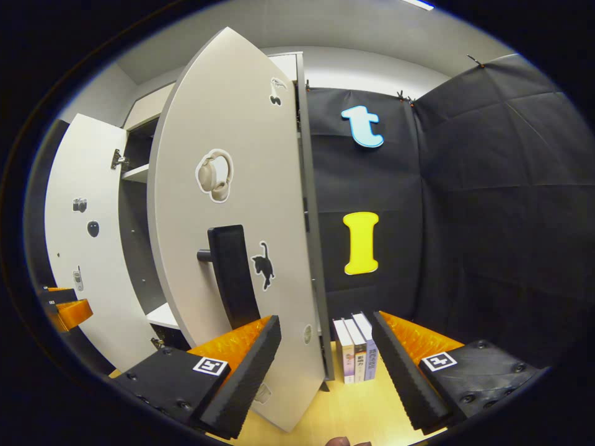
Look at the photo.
Please tell me the depth of the spot at pixel (349, 225) as seen from the camera. (in centimetres)
Answer:
82.8
Does the spot at pixel (385, 94) lie beyond 140cm of the camera?
Answer:
No.
So how far away from us is the spot at pixel (359, 276) in this picture, in centimetres?
Answer:
83.7
ok so the spot at pixel (390, 90) and the spot at pixel (279, 191), which one is further away from the camera in this shot
Answer:
spot at pixel (390, 90)
